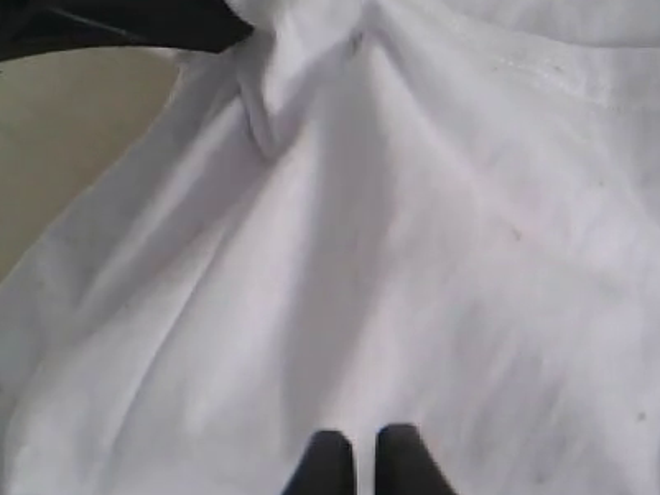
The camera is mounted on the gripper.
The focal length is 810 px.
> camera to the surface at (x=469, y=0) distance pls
10.4 inches
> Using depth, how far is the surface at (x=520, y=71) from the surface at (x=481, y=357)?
3.6 inches
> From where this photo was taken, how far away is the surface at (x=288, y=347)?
9.7 inches
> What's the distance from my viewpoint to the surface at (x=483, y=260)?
9.4 inches
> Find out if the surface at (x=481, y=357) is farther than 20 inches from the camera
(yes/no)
no
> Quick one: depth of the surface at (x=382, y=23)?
9.9 inches
